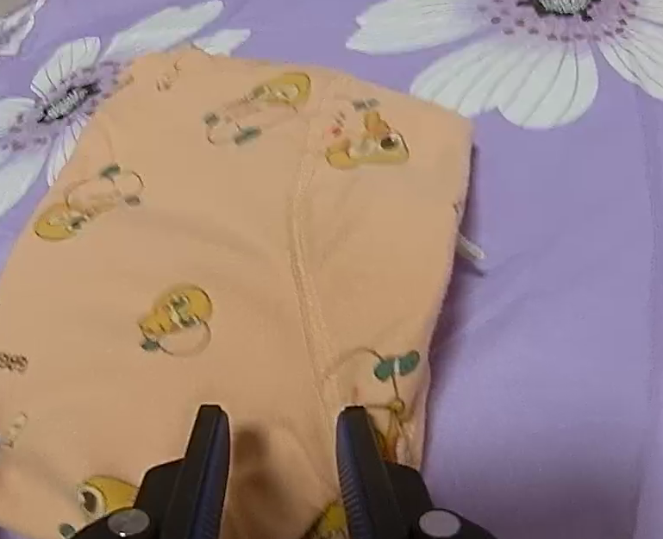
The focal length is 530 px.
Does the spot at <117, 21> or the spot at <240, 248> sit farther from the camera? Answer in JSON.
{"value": "spot at <117, 21>"}
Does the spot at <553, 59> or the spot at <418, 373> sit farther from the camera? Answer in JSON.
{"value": "spot at <553, 59>"}
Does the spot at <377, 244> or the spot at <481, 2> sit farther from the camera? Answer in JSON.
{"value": "spot at <481, 2>"}
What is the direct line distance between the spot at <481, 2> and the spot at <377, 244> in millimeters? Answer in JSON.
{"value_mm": 231}
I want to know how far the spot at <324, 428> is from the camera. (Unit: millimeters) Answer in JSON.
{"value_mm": 127}
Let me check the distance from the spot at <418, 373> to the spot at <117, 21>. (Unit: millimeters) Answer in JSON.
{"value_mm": 421}
